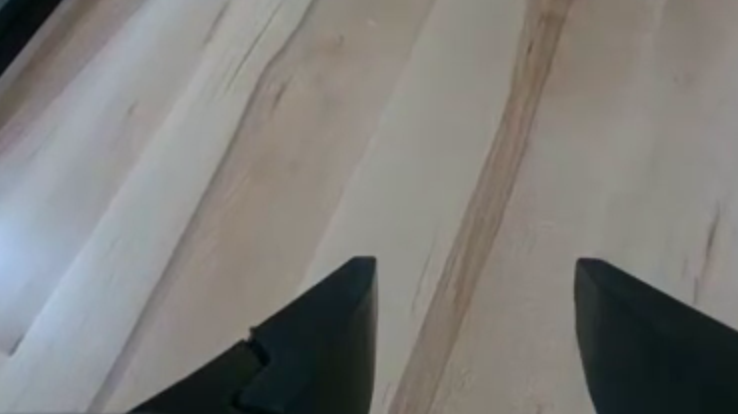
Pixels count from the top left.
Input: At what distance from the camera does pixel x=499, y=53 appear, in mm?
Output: 244mm.
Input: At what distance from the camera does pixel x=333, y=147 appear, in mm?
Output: 242mm.
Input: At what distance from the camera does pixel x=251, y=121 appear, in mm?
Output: 257mm.
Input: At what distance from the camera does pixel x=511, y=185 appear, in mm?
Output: 217mm.
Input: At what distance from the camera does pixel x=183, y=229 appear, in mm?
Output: 242mm.
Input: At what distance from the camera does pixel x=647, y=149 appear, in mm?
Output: 210mm.
